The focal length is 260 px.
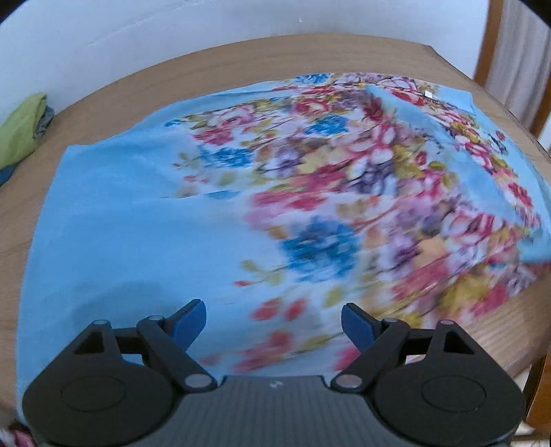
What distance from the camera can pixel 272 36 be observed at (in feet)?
1.897

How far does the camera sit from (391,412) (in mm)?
45

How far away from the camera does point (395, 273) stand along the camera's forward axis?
0.191 meters

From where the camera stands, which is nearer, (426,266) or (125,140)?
(426,266)

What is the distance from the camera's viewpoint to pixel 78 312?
19.7 cm

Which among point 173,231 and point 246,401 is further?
point 173,231

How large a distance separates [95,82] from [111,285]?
2.512 feet

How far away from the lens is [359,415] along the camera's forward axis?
1.79 inches

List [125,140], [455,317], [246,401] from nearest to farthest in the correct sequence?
[246,401]
[455,317]
[125,140]

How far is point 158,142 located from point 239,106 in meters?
0.130

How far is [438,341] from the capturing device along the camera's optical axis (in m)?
0.070

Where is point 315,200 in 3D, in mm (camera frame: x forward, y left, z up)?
(220, -36, 34)

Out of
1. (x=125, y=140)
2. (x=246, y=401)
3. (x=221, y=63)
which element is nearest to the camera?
(x=246, y=401)

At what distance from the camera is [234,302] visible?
0.193 metres

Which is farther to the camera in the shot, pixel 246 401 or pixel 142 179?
pixel 142 179

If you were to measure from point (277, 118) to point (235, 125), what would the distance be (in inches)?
2.27

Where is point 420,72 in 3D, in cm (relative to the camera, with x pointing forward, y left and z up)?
(41.6, -32.8, 37.7)

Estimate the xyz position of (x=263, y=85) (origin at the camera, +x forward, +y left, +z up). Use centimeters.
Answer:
(37.6, 2.0, 26.1)

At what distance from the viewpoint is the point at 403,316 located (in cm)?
17.3

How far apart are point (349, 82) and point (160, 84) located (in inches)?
16.22

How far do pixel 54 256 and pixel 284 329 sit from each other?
0.301 meters

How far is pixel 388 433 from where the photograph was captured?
0.039m

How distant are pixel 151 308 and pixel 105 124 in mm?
440
